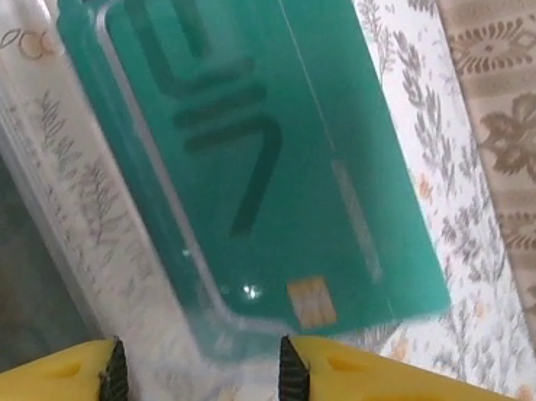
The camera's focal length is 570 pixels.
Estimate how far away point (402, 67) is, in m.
0.33
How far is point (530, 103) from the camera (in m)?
0.38
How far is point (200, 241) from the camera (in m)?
0.12
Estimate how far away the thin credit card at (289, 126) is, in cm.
11.4
